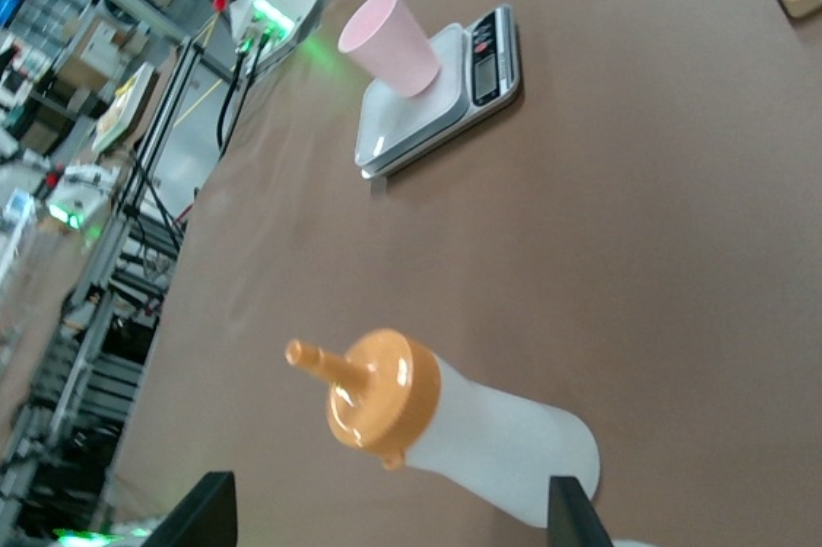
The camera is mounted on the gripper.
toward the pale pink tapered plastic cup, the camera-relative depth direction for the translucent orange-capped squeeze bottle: farther
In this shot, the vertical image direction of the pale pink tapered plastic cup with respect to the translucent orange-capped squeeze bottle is up.
